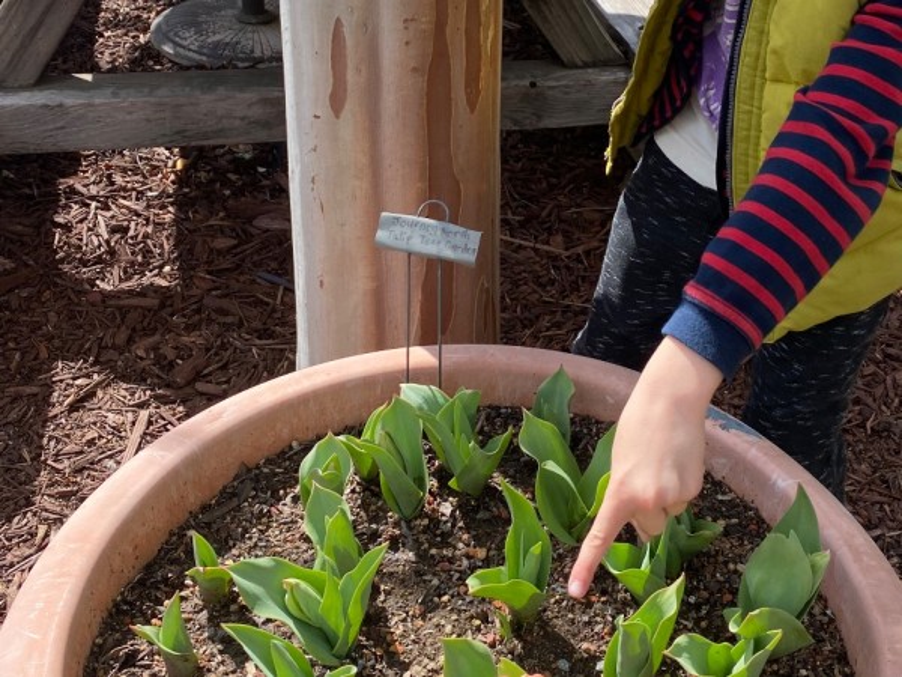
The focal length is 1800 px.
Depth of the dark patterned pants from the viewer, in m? 1.8
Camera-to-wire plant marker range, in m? 1.5
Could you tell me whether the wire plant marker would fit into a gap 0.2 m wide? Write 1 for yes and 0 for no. 1
